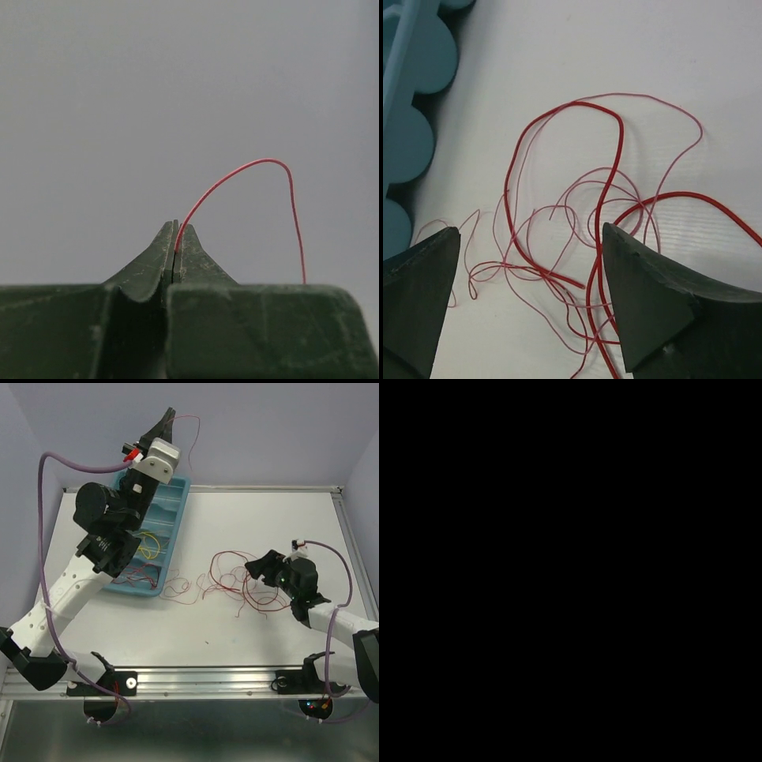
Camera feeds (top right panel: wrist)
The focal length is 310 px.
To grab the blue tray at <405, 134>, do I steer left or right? left
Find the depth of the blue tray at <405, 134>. 37.2 centimeters
